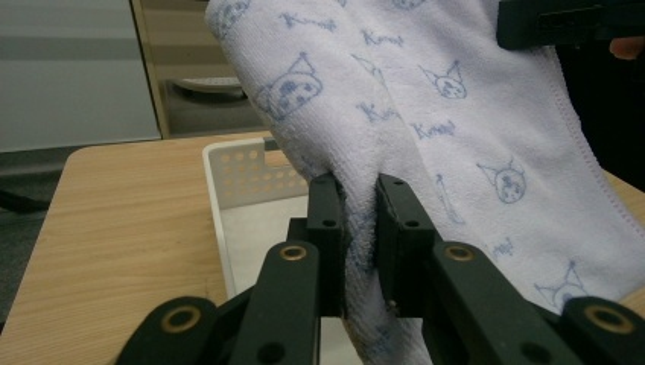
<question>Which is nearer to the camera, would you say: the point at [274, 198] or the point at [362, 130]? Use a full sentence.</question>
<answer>Of the point at [274, 198] and the point at [362, 130], nearest the camera position is the point at [362, 130].</answer>
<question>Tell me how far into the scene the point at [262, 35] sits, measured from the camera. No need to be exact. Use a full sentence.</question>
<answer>The camera is separated from the point at [262, 35] by 12 centimeters.</answer>
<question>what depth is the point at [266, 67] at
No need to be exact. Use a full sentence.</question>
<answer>The estimated depth of the point at [266, 67] from the camera is 11 centimeters.</answer>
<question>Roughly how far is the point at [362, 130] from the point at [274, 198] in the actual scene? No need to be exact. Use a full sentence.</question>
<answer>From the point at [362, 130] to the point at [274, 198] it is 31 centimeters.</answer>
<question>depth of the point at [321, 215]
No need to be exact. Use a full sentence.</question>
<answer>Along the camera's viewing axis, the point at [321, 215] is 8 centimeters out.</answer>
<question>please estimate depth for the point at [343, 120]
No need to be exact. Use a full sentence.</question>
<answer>The point at [343, 120] appears at a camera distance of 10 centimeters.</answer>
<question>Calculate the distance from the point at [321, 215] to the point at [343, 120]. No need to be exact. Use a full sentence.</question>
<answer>The Euclidean distance from the point at [321, 215] to the point at [343, 120] measures 3 centimeters.</answer>
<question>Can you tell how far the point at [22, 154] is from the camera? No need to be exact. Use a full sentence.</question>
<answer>In camera coordinates, the point at [22, 154] has a depth of 131 centimeters.</answer>
